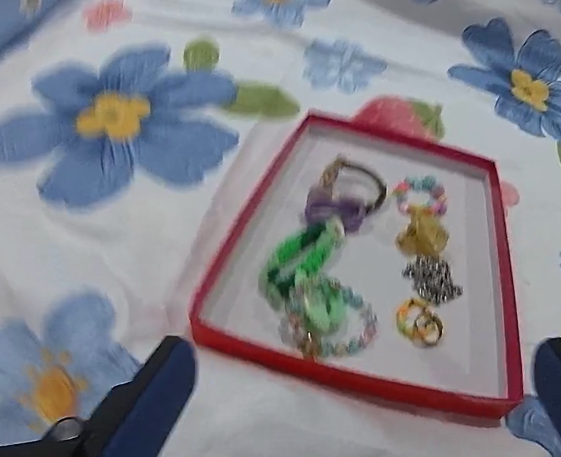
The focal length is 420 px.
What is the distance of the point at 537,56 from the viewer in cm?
56.3

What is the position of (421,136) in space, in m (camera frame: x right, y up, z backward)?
(0.161, 0.108, -0.458)

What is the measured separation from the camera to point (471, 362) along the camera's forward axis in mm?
257

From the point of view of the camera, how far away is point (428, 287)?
30.2 centimetres

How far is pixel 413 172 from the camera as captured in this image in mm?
412

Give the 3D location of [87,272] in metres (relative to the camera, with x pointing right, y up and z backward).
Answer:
(-0.137, -0.030, -0.272)

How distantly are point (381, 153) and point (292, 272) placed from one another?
0.202m

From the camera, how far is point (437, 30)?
57.1 cm

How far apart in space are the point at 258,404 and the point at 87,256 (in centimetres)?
17.1

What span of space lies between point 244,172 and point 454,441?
0.283 meters

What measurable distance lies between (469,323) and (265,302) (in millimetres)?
150

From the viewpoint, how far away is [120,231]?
311mm

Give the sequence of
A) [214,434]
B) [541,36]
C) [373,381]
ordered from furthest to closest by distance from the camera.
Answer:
[541,36] > [373,381] > [214,434]

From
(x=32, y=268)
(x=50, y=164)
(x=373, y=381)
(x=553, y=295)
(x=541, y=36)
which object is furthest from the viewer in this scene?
(x=541, y=36)

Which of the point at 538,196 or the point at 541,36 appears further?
the point at 541,36

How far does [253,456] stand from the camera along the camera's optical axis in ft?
0.583

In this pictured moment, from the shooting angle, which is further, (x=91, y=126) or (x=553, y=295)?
(x=91, y=126)

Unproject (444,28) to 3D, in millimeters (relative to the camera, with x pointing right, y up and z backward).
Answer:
(245, 318, -568)

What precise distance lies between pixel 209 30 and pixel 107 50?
0.474 ft

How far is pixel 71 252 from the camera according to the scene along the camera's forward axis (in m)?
0.284

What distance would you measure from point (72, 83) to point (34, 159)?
0.437 feet

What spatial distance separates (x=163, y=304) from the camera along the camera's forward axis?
27.5 cm

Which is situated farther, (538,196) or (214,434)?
(538,196)
